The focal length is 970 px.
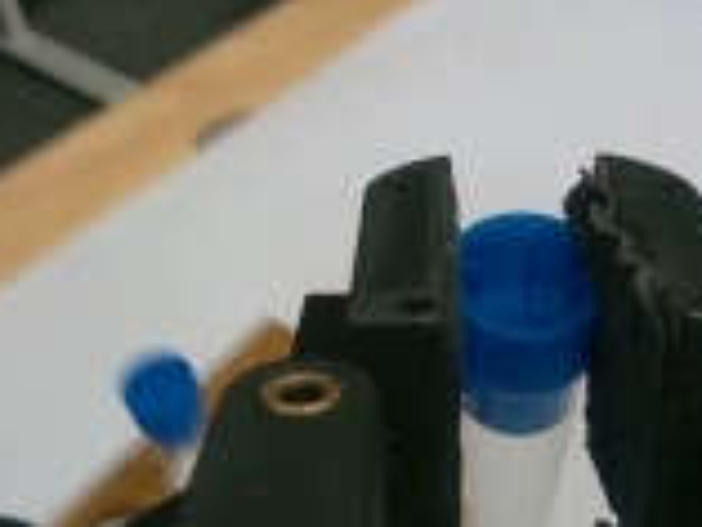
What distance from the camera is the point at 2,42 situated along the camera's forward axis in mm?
1816

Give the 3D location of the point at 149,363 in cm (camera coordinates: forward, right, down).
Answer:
(22.1, -4.4, 2.2)

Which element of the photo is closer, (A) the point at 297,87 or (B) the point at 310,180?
(B) the point at 310,180

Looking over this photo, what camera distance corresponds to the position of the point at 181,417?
21.5 centimetres

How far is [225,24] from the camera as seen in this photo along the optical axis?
1.86 meters

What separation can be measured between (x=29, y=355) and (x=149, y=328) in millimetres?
47

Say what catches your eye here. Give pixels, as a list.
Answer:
- blue cap (525, 314)

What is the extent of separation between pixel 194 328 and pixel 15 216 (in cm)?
15.2

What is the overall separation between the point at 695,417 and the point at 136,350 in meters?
0.34

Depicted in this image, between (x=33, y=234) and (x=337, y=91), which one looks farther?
(x=337, y=91)

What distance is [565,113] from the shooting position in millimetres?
490

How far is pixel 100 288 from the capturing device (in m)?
0.42

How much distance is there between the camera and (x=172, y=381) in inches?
8.51

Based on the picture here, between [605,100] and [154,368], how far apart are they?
34.6 centimetres

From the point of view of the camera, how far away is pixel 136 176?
1.692 ft

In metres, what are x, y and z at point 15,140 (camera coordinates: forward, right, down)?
(1.618, -0.542, -0.202)

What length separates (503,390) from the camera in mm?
92
